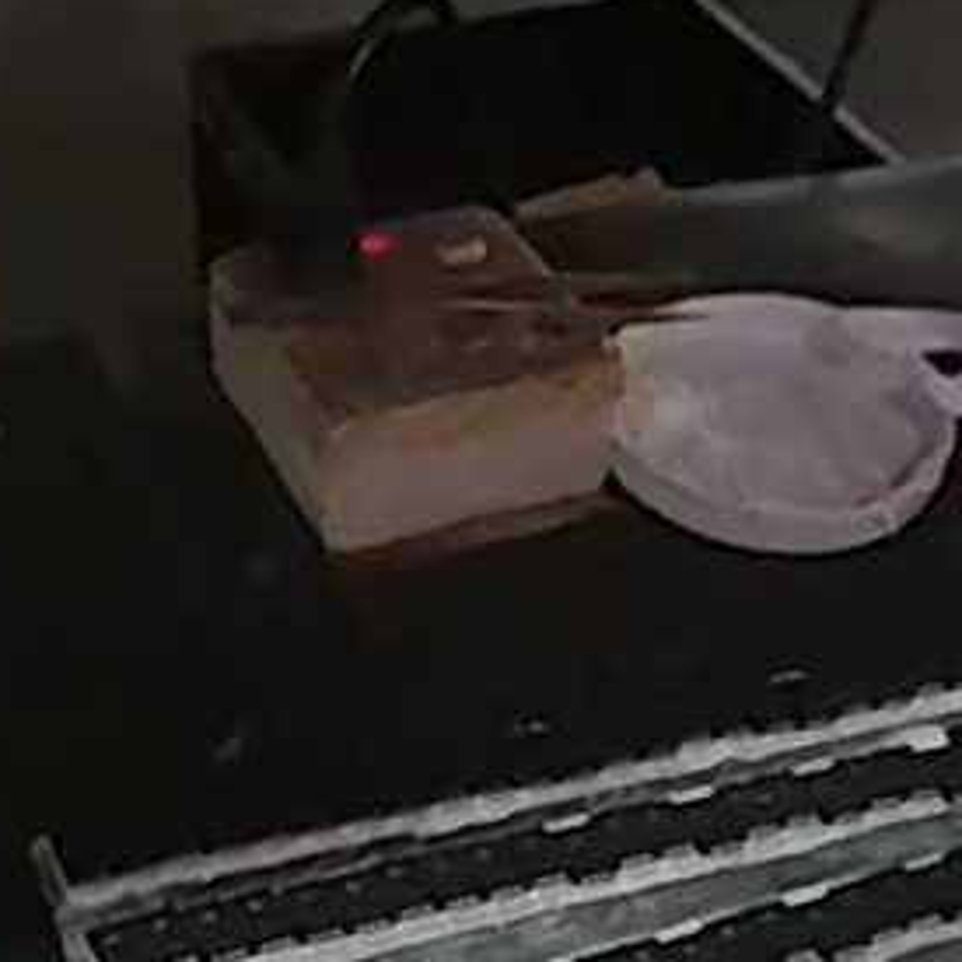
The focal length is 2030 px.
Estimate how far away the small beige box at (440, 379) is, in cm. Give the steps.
Opposite edges: (233, 408), (610, 335)
Physical size ≈ 10.5 cm
Apparent size = √((610 − 233)² + (408 − 335)²) = 384 px
Distance from the camera = focal length × physical size ÷ apparent size = 2030 × 10.5 ÷ 384 = 55.5 cm
